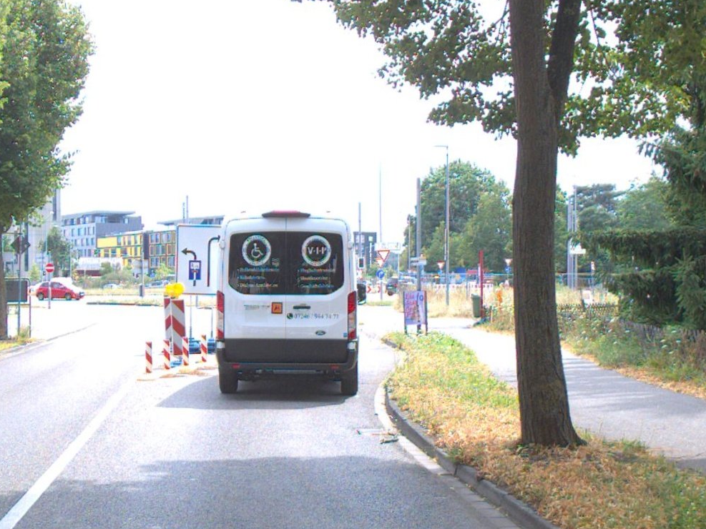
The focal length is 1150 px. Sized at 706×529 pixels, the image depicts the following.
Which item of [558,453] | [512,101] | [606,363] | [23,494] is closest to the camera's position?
[23,494]

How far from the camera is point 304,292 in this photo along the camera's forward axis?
1531 cm

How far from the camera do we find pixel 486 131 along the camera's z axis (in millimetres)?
11508

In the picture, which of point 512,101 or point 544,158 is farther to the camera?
point 512,101

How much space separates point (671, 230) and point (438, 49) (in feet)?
43.7

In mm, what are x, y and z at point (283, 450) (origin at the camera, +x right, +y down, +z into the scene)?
(-656, 1663, 10816)

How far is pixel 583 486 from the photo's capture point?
7.94 metres

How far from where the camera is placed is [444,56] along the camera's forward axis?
444 inches

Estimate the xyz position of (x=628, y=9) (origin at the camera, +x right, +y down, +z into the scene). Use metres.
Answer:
(2.63, -2.33, 11.41)

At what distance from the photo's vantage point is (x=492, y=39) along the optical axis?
1149cm

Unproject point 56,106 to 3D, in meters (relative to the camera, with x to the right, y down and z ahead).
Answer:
(-8.15, -4.16, 31.39)

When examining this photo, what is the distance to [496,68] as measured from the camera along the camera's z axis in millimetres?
11802

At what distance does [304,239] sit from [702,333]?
5870 mm

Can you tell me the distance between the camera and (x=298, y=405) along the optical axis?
15.0 meters

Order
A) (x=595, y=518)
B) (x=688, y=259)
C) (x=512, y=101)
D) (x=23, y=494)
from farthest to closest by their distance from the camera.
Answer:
(x=688, y=259) → (x=512, y=101) → (x=23, y=494) → (x=595, y=518)

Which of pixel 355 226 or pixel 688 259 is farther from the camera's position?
pixel 688 259

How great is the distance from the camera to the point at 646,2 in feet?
36.7

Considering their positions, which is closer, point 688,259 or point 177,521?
point 177,521

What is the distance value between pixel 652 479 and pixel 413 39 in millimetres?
5061

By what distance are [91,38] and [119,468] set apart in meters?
22.7

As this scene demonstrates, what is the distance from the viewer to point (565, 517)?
7.44 m

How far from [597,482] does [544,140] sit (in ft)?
9.09

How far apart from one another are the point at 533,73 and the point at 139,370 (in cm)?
1301
